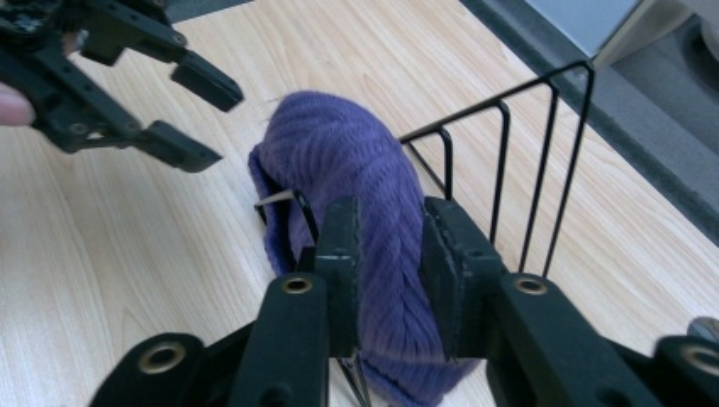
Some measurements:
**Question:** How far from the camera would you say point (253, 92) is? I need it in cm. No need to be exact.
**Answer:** 37

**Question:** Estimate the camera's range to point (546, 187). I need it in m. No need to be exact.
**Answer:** 0.36

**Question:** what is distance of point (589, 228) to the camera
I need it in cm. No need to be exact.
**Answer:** 34

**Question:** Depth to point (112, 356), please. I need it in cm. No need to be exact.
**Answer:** 25

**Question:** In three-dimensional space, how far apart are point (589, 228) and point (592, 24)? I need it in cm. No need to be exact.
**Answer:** 119

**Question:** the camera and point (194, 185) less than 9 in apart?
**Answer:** no

